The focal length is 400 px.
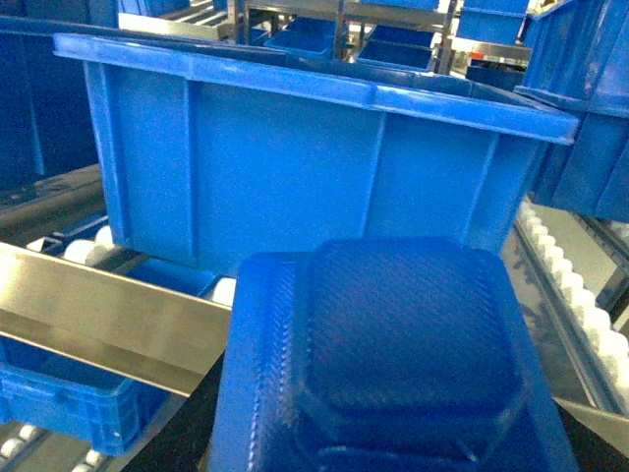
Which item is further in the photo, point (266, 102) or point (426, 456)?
point (266, 102)

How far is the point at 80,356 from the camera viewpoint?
0.313 meters

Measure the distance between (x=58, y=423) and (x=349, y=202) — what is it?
0.769m

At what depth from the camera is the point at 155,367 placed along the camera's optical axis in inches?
12.13

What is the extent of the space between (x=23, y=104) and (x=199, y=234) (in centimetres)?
25.3

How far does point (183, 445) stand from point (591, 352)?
377mm

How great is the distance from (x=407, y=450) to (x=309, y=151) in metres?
0.225

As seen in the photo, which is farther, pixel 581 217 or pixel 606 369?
pixel 581 217

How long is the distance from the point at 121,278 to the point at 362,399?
278 millimetres

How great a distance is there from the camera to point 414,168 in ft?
0.845

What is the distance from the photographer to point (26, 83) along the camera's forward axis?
39.1cm

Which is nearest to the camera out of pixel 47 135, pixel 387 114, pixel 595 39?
pixel 387 114

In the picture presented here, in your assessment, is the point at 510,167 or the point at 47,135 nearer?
the point at 510,167

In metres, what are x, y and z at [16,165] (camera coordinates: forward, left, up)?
(0.391, 0.303, 0.079)

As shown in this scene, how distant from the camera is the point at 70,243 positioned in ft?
1.173

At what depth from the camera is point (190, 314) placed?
0.290 m

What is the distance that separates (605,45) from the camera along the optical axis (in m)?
0.569

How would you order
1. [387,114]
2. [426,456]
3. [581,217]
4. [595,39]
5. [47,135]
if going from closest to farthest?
[426,456] → [387,114] → [47,135] → [595,39] → [581,217]

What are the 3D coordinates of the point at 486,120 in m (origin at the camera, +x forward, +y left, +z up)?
(0.219, -0.090, 0.069)

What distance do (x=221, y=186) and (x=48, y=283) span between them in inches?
6.14

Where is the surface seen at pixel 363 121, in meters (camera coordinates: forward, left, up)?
(0.245, -0.024, 0.076)

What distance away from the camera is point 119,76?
0.889 ft

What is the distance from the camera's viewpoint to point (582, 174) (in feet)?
2.096
